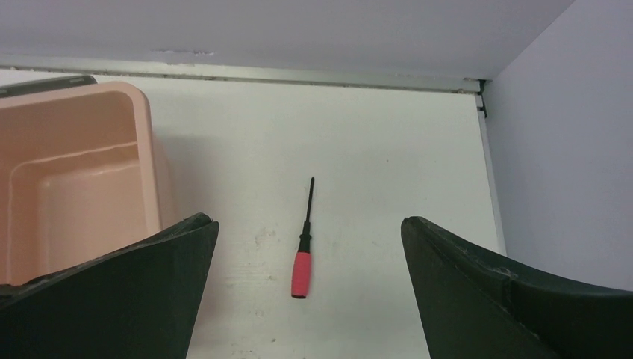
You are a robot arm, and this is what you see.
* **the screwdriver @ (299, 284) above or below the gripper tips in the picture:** Below.
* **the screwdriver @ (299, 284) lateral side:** Left.
